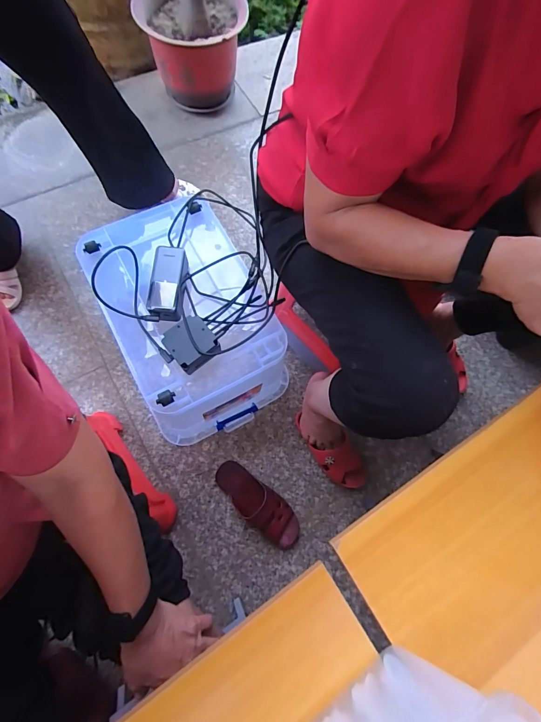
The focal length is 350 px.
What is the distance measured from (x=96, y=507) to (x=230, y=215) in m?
0.876

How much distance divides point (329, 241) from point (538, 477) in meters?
0.350

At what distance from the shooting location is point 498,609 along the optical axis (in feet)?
1.114

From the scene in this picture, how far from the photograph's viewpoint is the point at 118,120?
624mm

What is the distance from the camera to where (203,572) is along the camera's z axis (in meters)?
0.758

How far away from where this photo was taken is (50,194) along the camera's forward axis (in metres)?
0.950

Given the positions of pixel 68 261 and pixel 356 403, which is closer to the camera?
pixel 356 403

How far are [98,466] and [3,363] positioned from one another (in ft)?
0.528

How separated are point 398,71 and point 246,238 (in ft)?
2.446

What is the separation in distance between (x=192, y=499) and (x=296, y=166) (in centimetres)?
69.6

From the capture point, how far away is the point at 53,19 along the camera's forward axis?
0.488 meters

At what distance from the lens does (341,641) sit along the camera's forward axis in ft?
1.041

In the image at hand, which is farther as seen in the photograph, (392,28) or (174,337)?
(174,337)

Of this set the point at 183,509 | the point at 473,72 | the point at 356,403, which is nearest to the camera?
the point at 473,72

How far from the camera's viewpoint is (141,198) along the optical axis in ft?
2.738

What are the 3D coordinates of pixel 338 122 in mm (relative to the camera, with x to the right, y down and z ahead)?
(60, -210, 306)

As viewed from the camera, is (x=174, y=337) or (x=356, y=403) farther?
(x=174, y=337)

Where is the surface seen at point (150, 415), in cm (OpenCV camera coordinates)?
(-28.6, 13.1, 83.2)

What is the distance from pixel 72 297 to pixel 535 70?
93.9 cm

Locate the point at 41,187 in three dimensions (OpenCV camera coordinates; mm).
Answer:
(-627, -474, 954)

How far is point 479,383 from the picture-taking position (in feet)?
3.114

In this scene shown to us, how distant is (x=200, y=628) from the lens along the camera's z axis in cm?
44.1

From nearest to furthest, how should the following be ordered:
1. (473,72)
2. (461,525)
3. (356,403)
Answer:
(473,72) → (461,525) → (356,403)
